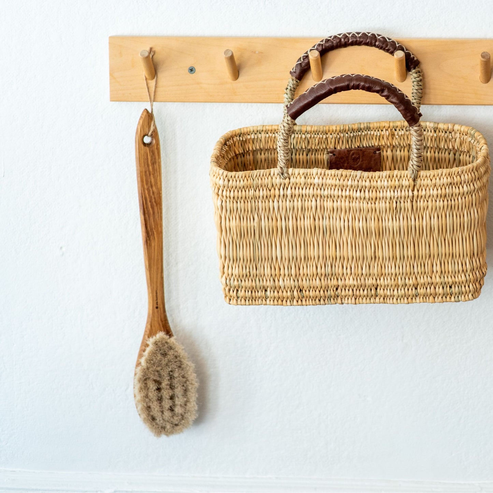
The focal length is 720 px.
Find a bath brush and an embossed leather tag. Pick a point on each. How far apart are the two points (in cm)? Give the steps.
Bath brush: at (158, 338), depth: about 91.5 cm
Embossed leather tag: at (354, 159), depth: about 84.9 cm
Offset in the image plane: about 32.7 cm
Depth offset = 91.5 - 84.9 = 6.6 cm
Straight-line distance = sqrt(offset in the image plane^2 + depth offset^2) = sqrt(32.7^2 + 6.6^2) = 33.4 cm
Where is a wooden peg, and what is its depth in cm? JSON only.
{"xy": [400, 66], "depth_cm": 81.9}
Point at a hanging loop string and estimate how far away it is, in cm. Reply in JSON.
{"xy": [150, 96], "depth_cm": 87.2}
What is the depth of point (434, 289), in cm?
80.5
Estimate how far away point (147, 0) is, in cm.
86.5
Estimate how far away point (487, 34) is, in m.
0.85
